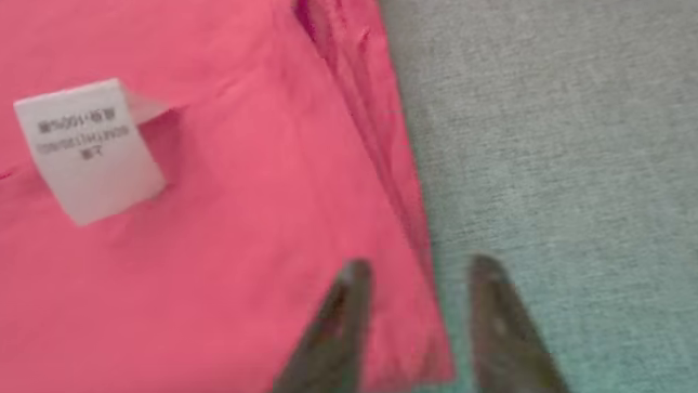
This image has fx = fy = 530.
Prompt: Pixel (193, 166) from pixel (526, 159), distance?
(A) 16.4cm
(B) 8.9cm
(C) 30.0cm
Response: B

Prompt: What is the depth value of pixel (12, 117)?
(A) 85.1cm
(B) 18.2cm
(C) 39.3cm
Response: B

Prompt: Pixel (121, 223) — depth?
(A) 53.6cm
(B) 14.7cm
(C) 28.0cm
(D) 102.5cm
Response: B

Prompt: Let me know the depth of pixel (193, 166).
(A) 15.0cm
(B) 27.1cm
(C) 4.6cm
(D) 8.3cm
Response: A

